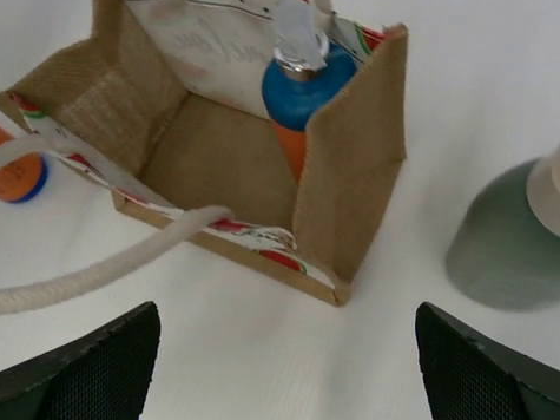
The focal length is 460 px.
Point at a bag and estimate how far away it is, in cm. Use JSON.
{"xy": [159, 91], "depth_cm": 37.1}
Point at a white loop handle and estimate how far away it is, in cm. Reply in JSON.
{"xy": [15, 300], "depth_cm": 16.5}
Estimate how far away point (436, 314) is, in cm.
13.1
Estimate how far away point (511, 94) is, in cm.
38.4
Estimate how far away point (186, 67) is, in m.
0.378
